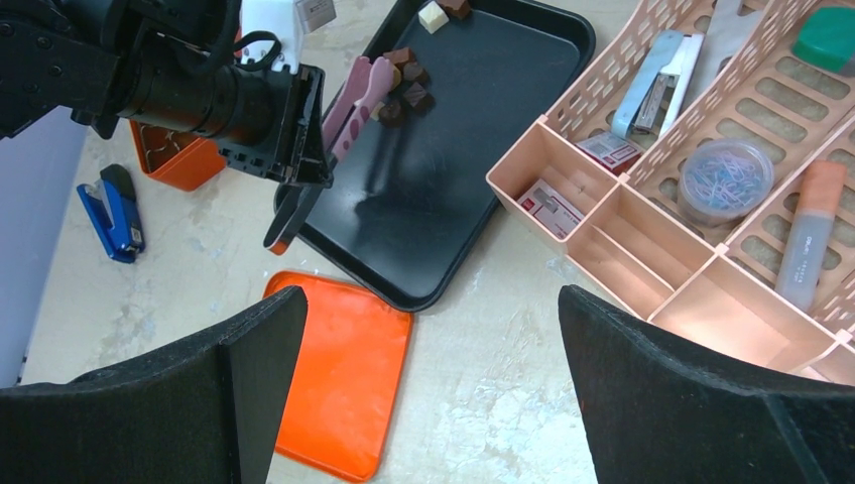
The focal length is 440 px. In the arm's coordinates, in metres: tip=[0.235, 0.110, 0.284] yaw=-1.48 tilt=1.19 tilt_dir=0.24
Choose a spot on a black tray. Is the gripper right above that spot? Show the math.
Black tray: at (396, 222)
Spot straight below the gripper: (540, 341)
Offset right in the image ≈ -0.144 m
Offset up in the image ≈ 0.130 m
Image right, in the arm's axes = (cos(yaw), sin(yaw)) = (cos(-1.48), sin(-1.48)) = (0.091, -0.996)
Image up, in the arm's axes = (-sin(yaw), cos(yaw)) = (0.996, 0.091)
Move = offset right · image right + offset up · image up = -0.144 · (0.091, -0.996) + 0.130 · (0.996, 0.091) = (0.116, 0.155) m
Goal = tip + move = (0.235, 0.110) + (0.116, 0.155) = (0.351, 0.265) m
Distance to move = √(0.116² + 0.155²) = 0.194 m
Lined up (within 0.02 m)? 0.194 ≥ 0.02, so no
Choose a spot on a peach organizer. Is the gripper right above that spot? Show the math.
Peach organizer: at (720, 269)
Spot straight below the gripper: (540, 341)
Offset right in the image ≈ 0.136 m
Offset up in the image ≈ 0.042 m
Image right, in the arm's axes = (cos(yaw), sin(yaw)) = (cos(-1.48), sin(-1.48)) = (0.091, -0.996)
Image up, in the arm's axes = (-sin(yaw), cos(yaw)) = (0.996, 0.091)
Move = offset right · image right + offset up · image up = 0.136 · (0.091, -0.996) + 0.042 · (0.996, 0.091) = (0.054, -0.132) m
Goal = tip + move = (0.235, 0.110) + (0.054, -0.132) = (0.289, -0.022) m
Distance to move = √(0.054² + (-0.132)²) = 0.143 m
Lined up (within 0.02 m)? 0.143 ≥ 0.02, so no
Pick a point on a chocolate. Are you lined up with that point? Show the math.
Chocolate: at (416, 96)
Spot straight below the gripper: (540, 341)
Offset right in the image ≈ -0.112 m
Offset up in the image ≈ 0.265 m
Image right, in the arm's axes = (cos(yaw), sin(yaw)) = (cos(-1.48), sin(-1.48)) = (0.091, -0.996)
Image up, in the arm's axes = (-sin(yaw), cos(yaw)) = (0.996, 0.091)
Move = offset right · image right + offset up · image up = -0.112 · (0.091, -0.996) + 0.265 · (0.996, 0.091) = (0.254, 0.136) m
Goal = tip + move = (0.235, 0.110) + (0.254, 0.136) = (0.489, 0.246) m
Distance to move = √(0.254² + 0.136²) = 0.288 m
Lined up (within 0.02 m)? 0.288 ≥ 0.02, so no
